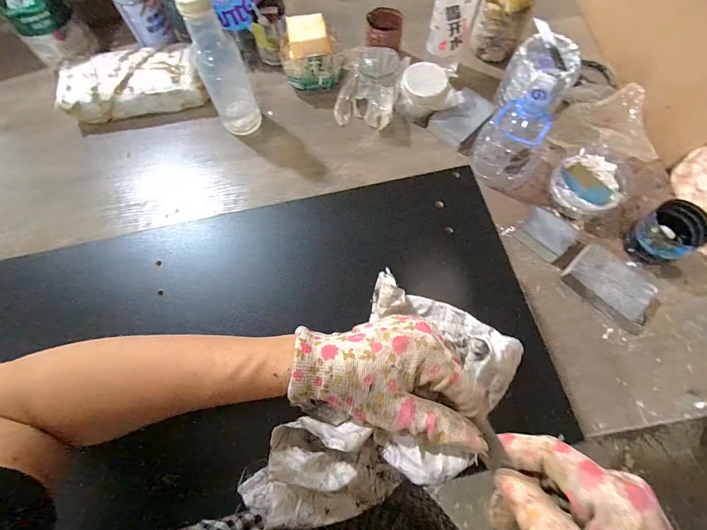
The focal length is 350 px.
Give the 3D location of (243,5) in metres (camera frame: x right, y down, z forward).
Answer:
(-0.192, -0.455, 0.609)

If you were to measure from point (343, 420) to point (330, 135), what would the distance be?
19.17 inches

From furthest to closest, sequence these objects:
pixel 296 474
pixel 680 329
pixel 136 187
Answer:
pixel 136 187, pixel 680 329, pixel 296 474

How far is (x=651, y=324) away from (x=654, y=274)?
0.07 metres

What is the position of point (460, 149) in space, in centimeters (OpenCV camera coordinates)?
(17.9, -19.4, 58.3)

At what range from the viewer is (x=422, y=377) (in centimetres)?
22.2

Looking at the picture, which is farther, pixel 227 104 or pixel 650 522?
pixel 227 104

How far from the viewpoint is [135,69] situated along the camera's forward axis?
59.1 centimetres

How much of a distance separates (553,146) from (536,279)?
242 millimetres

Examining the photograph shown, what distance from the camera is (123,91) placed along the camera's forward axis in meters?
0.59

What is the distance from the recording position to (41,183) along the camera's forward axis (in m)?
0.80

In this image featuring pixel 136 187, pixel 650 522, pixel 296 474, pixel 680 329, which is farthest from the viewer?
pixel 136 187

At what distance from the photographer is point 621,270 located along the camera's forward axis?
48.3cm

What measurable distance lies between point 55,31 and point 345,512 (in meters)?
0.91

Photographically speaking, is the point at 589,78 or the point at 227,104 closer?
the point at 227,104

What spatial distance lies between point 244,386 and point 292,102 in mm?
559

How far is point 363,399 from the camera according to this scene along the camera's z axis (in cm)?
22.3

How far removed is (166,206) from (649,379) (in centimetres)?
74.4

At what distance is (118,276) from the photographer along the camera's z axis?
1.202 feet

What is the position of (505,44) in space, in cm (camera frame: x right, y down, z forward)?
(27.4, -39.7, 62.7)

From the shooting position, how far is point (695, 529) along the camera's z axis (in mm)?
1223

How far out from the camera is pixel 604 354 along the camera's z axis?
1.535ft
